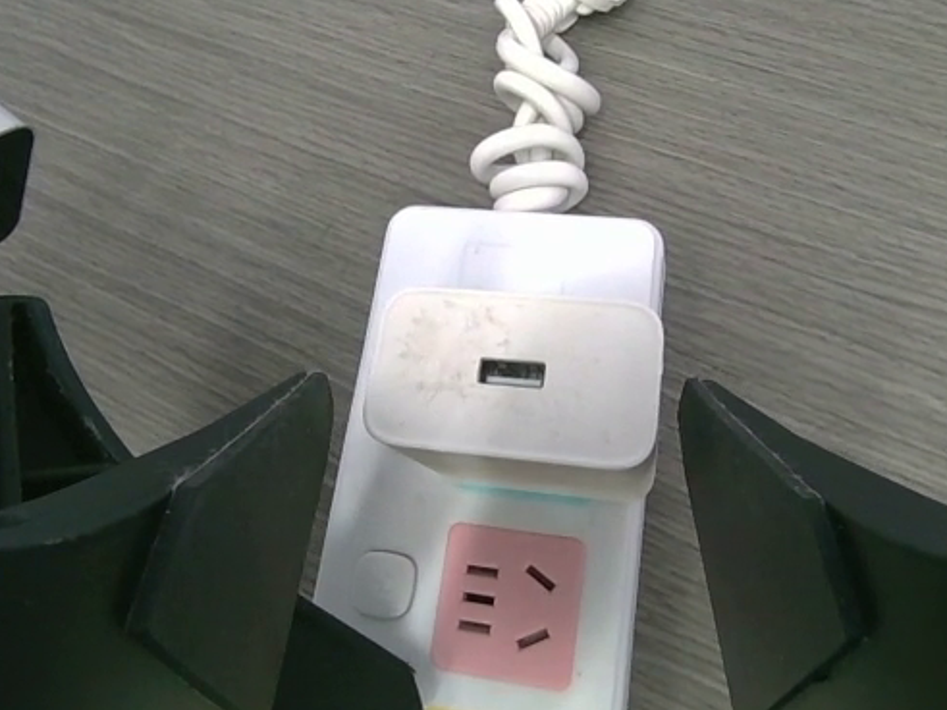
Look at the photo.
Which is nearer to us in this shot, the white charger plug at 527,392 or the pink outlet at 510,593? The white charger plug.
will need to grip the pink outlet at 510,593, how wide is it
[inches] 1.3 in.
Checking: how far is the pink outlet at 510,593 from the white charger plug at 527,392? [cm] 6.7 cm.
